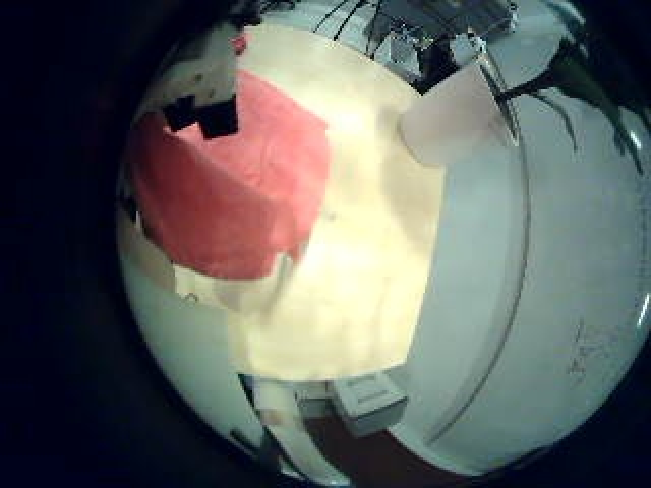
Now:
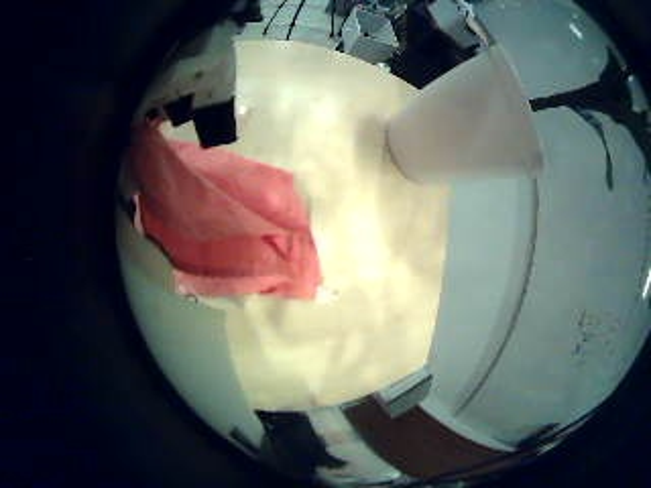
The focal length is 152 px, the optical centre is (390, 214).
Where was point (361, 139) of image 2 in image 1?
[381, 116]
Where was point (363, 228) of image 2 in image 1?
[370, 174]
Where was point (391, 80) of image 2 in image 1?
[409, 89]
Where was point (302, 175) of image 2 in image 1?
[336, 123]
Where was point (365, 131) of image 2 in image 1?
[385, 113]
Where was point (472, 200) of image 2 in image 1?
[468, 213]
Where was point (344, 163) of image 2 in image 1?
[367, 126]
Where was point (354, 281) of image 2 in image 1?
[352, 215]
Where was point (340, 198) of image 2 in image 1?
[358, 146]
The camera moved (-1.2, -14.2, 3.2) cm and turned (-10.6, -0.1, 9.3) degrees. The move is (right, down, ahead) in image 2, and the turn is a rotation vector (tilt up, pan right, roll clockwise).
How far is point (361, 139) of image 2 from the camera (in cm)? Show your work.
Same point in image 1: (381, 116)
Lens distortion: too large to triangulate
Estimated depth ~ 22.4 cm
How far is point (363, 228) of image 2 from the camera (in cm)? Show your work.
Same point in image 1: (370, 174)
Lens distortion: small
Corrected for the turn = (370, 174) rotated by (10.6, 0.1, -9.3) degrees = (360, 146)
Parallax in y = 146 - 228 = -82 px
Pixels from centre = 146 - 214 = -68 px
Depth = (focal length * move down - pixels from centre * move ahead) / parallax = (152 * (-14.2) - (-68) * 3.2) / (-82) = (-2158.4 - (-217.6)) / (-82) = -1940.8 / (-82) = 23.7 cm
